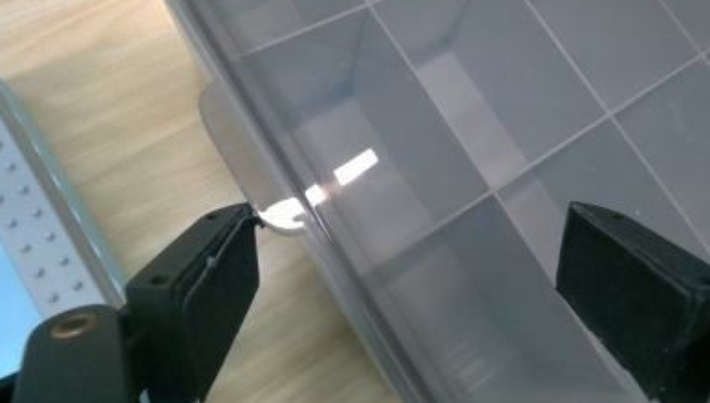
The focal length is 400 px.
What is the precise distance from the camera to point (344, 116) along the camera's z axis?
0.187 m

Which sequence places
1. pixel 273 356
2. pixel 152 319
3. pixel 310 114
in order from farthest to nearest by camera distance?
pixel 310 114
pixel 273 356
pixel 152 319

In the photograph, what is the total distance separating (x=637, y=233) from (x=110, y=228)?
17.8 centimetres

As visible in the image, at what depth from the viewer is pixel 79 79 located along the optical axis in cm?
17.6

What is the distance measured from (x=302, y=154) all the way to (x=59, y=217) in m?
0.105

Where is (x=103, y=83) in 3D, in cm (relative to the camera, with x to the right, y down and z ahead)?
(-11.1, -5.2, 17.8)

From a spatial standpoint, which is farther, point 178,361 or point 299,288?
point 299,288

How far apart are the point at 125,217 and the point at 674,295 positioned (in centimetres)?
17.9

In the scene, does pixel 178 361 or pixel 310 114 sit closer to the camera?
pixel 178 361

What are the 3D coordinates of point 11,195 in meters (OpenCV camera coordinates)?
(-0.072, -0.001, 0.085)

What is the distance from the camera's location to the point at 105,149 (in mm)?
171

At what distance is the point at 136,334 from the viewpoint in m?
0.064

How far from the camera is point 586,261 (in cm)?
8.2

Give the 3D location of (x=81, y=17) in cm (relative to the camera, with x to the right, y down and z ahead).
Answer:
(-12.4, -8.4, 18.3)

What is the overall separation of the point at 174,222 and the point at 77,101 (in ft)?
0.225

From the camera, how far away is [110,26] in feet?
0.605

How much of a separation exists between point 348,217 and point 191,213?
6.7 cm

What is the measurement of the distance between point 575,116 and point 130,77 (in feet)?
0.706

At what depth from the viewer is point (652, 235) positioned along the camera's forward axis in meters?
0.076

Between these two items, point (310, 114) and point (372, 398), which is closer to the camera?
point (372, 398)

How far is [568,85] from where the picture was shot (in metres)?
0.194

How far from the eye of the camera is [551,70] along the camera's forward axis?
0.624 ft

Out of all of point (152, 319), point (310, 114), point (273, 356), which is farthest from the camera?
point (310, 114)
